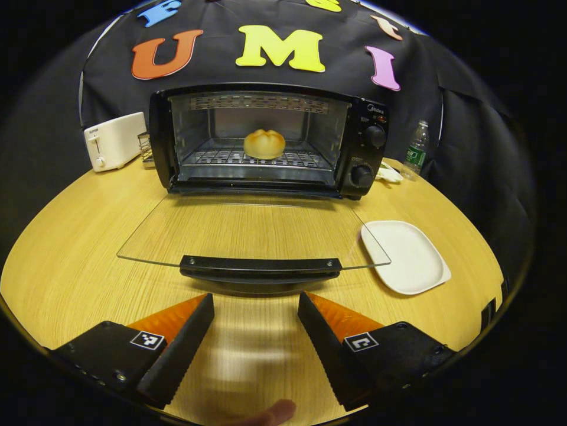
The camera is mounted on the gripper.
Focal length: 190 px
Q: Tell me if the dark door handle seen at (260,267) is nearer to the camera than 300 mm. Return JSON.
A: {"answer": true}
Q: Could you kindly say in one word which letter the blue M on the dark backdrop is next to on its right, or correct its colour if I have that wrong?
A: Yellow.
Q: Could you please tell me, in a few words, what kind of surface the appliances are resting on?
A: A light wooden table.
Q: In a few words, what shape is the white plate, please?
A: Square with rounded corners.
